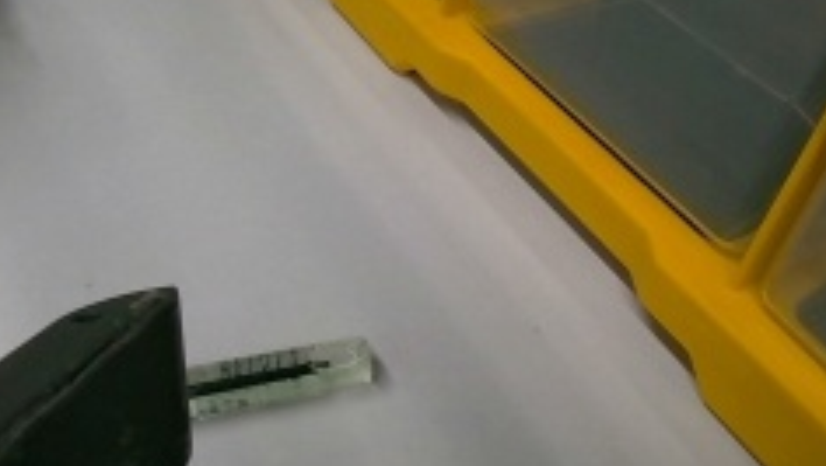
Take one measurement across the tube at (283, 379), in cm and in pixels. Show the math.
Actual size ≈ 1.2 cm
Edges: (277, 350), (289, 405)
Size in the image = sqrt((289 - 277)^2 + (405 - 350)^2) = 56 px
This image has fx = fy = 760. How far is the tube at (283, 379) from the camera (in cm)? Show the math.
Depth = focal length * actual size / size in the image = 760 * 1.2 / 56 = 16.3 cm
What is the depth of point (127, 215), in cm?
19.2
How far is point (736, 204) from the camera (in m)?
0.164
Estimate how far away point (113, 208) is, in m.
0.193
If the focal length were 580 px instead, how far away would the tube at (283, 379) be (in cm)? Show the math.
Depth = focal length * actual size / size in the image = 580 * 1.2 / 56 = 12.4 cm
